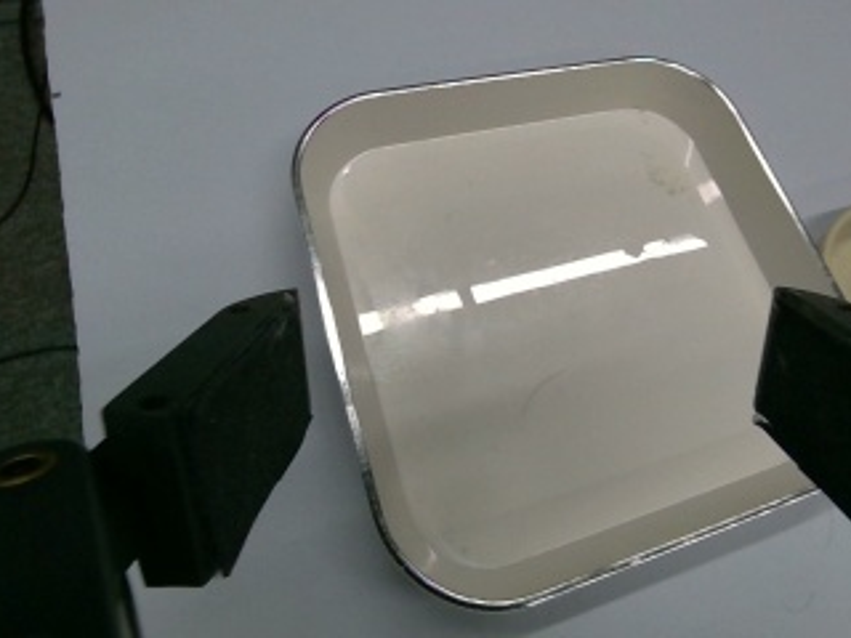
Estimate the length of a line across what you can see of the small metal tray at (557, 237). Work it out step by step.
Physical span ≈ 15.6 cm
Opposite edges: (520, 72), (642, 560)
Span in pixels = sqrt((642 - 520)^2 + (560 - 72)^2) = 503 px
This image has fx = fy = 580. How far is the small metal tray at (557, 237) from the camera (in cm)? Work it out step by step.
Depth = focal length * physical span / span in pixels = 580 * 15.6 / 503 = 18.0 cm
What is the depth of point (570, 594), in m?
0.15
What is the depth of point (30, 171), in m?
0.88
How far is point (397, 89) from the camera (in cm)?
18.4
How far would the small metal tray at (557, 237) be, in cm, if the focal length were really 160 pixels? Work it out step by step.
Depth = focal length * physical span / span in pixels = 160 * 15.6 / 503 = 5.0 cm
